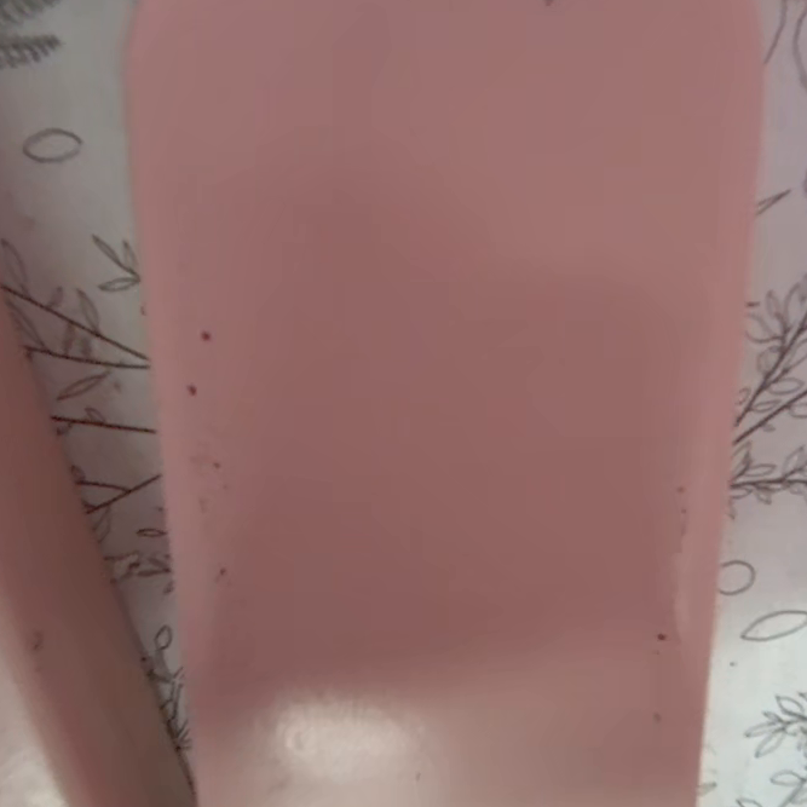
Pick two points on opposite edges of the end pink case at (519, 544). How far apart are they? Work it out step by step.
True span ≈ 6.3 cm
Endpoints: (171, 544), (720, 544)
Span in pixels = 720 − 171 = 549 px
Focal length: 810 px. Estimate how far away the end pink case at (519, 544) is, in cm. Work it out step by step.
Depth = focal length × true span ÷ span in pixels = 810 × 6.3 ÷ 549 = 9.3 cm
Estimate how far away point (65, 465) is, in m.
0.120
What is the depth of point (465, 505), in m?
0.091
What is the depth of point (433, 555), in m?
0.093
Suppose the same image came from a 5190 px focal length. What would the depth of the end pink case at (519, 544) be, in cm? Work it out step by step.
Depth = focal length × true span ÷ span in pixels = 5190 × 6.3 ÷ 549 = 59.6 cm
